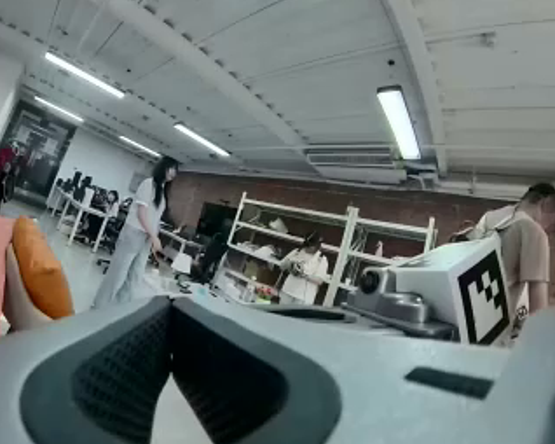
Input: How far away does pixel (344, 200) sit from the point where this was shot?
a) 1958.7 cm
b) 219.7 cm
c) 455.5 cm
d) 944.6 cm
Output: c
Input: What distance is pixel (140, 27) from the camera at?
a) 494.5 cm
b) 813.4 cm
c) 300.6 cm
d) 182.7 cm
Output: d
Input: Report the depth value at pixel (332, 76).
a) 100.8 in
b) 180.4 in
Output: a
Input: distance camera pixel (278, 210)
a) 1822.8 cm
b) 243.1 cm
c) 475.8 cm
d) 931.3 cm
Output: c
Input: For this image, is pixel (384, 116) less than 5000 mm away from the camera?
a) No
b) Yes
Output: b
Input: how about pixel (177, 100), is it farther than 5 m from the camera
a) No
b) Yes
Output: a
